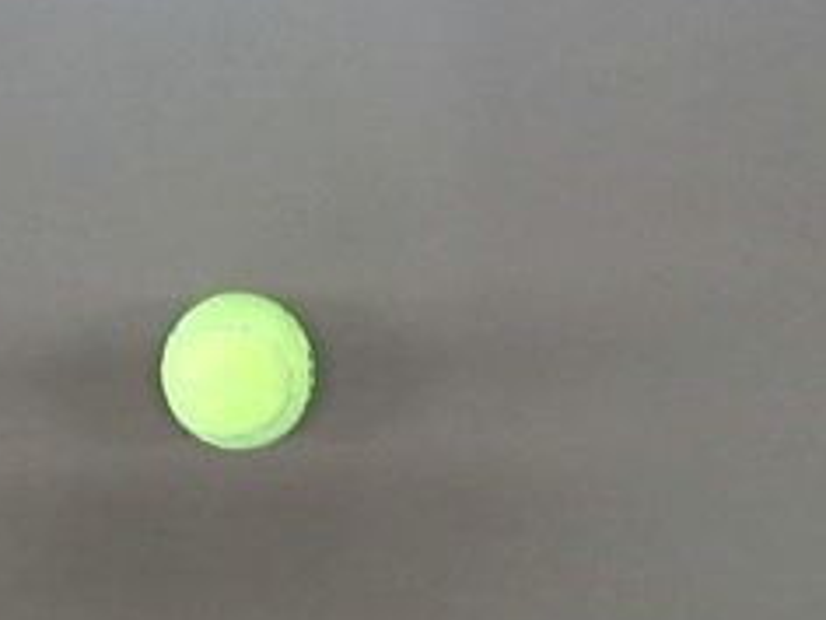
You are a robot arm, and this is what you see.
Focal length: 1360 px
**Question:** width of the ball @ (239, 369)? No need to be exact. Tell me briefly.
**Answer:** That'd be about 7 cm.

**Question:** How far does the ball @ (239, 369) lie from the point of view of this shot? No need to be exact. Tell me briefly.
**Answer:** It's about 56 cm away.

